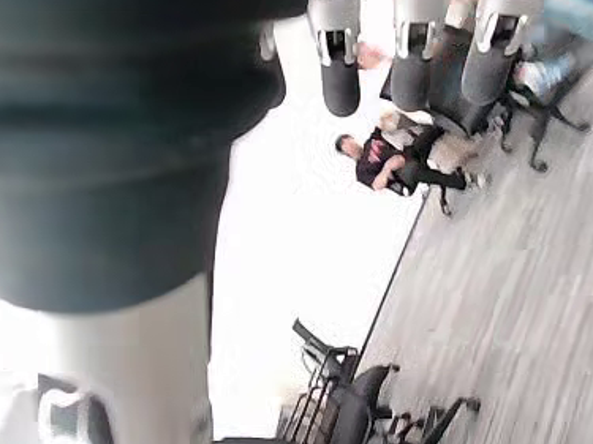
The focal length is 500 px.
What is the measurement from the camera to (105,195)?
7.6cm

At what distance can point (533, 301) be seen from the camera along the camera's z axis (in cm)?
178.6

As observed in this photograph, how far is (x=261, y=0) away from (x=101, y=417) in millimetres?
114

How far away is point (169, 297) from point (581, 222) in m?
1.954

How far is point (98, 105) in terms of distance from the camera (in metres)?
0.067

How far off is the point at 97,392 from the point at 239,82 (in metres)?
0.089

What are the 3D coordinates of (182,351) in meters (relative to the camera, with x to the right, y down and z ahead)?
(-0.030, 0.034, 0.132)

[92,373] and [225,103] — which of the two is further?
[92,373]

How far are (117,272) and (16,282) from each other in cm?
1.7

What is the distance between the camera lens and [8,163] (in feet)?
0.229

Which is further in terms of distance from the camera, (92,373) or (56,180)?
(92,373)

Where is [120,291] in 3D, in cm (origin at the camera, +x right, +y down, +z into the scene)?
(-3.1, 1.2, 8.9)

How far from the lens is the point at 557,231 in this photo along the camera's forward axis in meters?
1.848

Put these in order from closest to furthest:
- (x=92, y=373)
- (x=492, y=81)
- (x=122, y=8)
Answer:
(x=122, y=8)
(x=92, y=373)
(x=492, y=81)

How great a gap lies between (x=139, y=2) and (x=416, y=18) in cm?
10.4

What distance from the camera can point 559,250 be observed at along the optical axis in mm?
1791

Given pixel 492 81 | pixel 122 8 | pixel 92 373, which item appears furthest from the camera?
pixel 492 81

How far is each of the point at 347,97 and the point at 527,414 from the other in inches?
65.59

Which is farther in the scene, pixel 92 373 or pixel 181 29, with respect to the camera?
pixel 92 373

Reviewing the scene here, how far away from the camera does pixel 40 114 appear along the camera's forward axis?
6.7 centimetres

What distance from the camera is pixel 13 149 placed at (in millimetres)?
69

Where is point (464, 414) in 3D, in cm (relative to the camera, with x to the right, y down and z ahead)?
(63.7, 73.3, 184.3)

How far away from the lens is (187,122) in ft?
0.239
